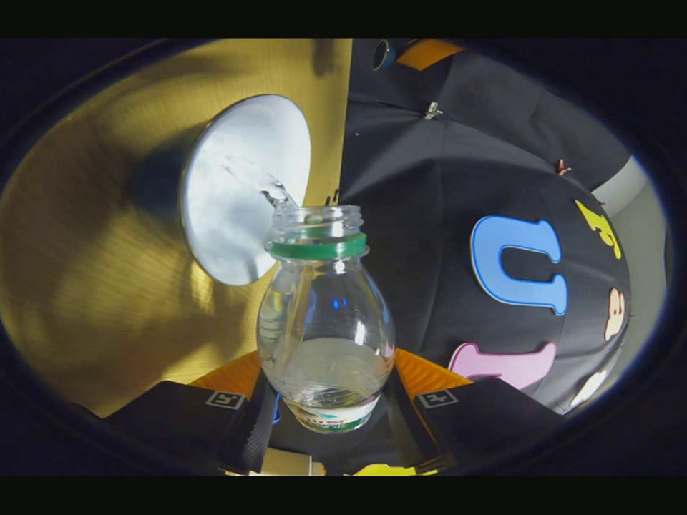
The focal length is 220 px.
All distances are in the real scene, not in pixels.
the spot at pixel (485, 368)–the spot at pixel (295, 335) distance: 438mm
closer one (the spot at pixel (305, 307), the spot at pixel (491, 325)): the spot at pixel (305, 307)
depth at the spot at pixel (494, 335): 335mm
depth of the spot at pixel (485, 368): 301mm
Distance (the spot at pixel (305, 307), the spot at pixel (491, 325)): 447mm
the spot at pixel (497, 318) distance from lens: 351mm
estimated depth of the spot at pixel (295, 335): 80mm
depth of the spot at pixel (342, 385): 81mm
